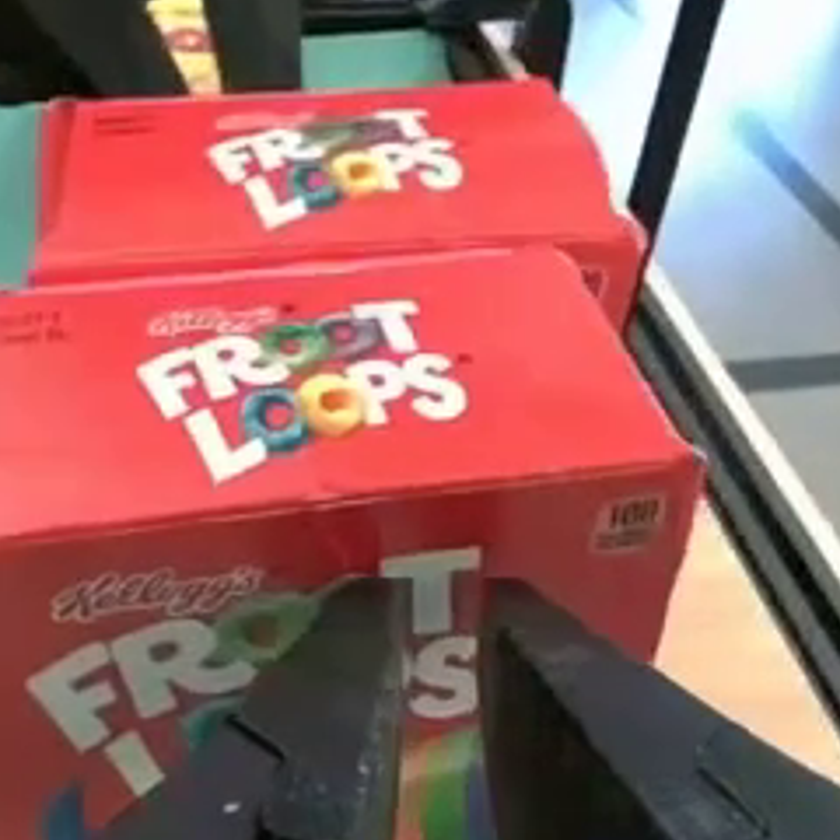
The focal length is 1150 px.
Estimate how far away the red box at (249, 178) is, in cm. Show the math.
Physical span ~ 6.8 cm
Opposite edges: (43, 164), (609, 205)
Span in the image = sqrt((609 - 43)**2 + (205 - 164)**2) = 567 px
Distance = focal length * physical span / span in the image = 1150 * 6.8 / 567 = 13.8 cm
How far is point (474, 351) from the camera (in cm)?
11.3
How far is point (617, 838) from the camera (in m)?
0.068
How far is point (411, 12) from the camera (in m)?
0.549
